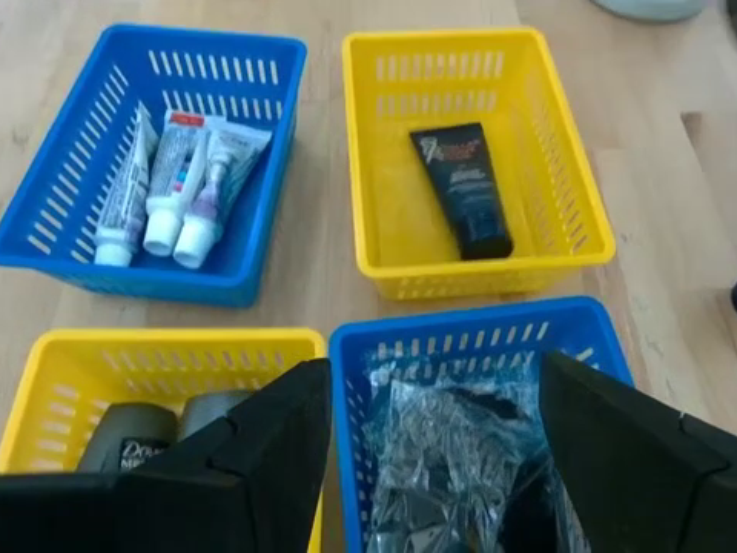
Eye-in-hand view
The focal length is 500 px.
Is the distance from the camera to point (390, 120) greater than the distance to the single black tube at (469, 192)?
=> yep
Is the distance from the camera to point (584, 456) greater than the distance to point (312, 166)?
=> nope
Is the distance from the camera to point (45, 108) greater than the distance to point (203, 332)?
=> yep
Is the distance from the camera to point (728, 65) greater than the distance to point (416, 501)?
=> yep
